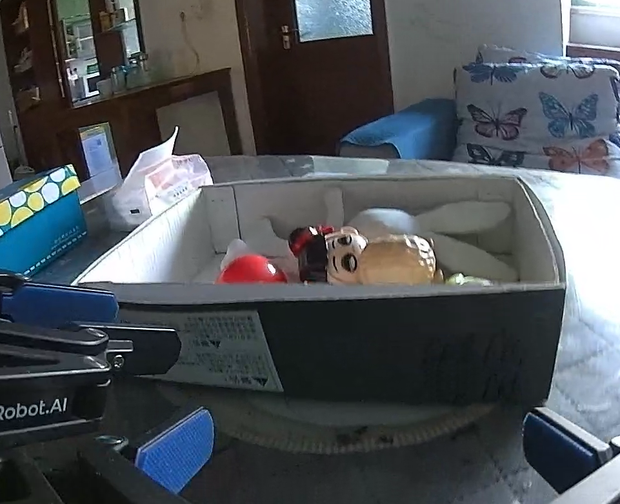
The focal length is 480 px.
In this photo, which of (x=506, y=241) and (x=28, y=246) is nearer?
(x=506, y=241)

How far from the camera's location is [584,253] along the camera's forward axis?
36.1cm

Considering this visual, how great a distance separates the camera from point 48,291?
0.175 meters

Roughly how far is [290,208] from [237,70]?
7.791 ft

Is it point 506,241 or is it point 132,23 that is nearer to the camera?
point 506,241

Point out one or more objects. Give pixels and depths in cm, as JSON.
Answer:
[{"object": "door", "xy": [326, 2], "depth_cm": 241.5}, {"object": "blue tissue carton", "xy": [13, 228], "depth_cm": 46.5}, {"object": "butterfly cushion", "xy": [542, 119], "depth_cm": 143.0}, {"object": "box", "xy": [406, 345], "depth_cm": 22.3}]

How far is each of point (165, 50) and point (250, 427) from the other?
2.979m

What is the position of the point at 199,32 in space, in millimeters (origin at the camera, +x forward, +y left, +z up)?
(2560, 674, 1285)

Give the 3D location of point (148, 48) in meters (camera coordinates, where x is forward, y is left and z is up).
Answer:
(2.813, 1.078, 1.328)

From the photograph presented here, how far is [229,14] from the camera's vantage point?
2.408 m

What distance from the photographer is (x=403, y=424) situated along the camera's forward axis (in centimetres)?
23.1

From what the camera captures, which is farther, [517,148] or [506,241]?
[517,148]

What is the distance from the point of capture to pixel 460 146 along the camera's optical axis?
159.9 centimetres

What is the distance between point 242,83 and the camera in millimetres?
2553

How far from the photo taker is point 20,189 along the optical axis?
48.4 centimetres

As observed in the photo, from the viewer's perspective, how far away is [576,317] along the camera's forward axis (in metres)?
0.284

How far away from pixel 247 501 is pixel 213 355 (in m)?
0.082

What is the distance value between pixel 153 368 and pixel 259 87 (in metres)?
2.570
